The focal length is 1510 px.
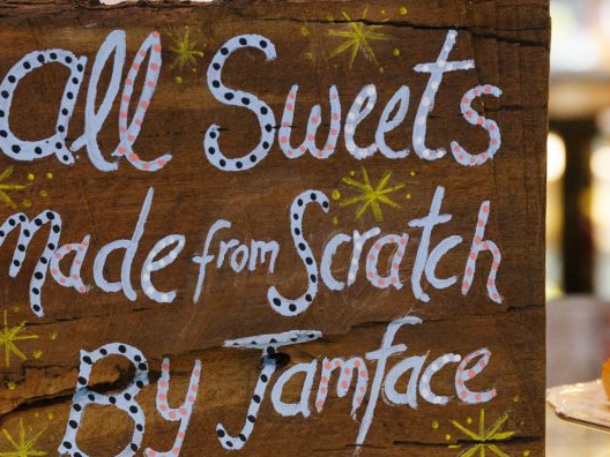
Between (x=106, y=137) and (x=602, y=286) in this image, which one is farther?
(x=602, y=286)

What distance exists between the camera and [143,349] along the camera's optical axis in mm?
942

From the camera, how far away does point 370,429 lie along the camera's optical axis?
951 mm

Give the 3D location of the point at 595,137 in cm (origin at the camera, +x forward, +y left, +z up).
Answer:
(416, -79, 25)

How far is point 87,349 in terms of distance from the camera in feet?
3.08

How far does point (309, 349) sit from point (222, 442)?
0.08 meters

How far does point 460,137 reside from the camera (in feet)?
3.11

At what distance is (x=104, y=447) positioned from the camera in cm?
94

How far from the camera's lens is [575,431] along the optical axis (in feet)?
3.72

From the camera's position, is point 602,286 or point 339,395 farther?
point 602,286

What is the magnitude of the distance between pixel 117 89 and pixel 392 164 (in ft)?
0.58

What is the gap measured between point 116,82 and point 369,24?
0.53 ft

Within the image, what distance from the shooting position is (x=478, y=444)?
0.95 m

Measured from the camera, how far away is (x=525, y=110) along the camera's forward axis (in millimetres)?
943

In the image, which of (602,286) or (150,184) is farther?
(602,286)

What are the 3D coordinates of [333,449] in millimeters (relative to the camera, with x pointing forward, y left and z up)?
(950, -18, -139)

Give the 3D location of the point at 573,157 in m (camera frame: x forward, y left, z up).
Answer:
(4.13, -0.73, 0.19)

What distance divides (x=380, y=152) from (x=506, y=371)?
0.52ft

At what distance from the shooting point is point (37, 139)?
0.94 meters

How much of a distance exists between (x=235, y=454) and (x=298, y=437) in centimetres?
4

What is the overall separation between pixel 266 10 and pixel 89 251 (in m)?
0.19
